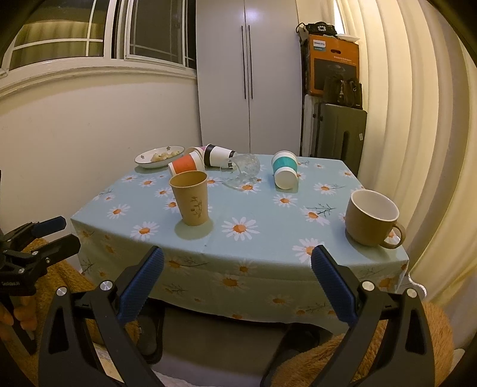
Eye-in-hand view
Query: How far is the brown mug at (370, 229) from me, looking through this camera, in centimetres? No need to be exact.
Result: 23 cm.
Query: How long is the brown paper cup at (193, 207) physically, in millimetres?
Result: 105 mm.
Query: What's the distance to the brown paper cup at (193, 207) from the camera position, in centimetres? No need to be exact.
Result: 32 cm.
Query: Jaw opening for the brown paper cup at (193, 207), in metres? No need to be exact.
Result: 0.06 m.
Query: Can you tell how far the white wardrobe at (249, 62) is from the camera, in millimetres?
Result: 1376 mm.
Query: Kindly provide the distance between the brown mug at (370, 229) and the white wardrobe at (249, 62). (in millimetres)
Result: 1753 mm.
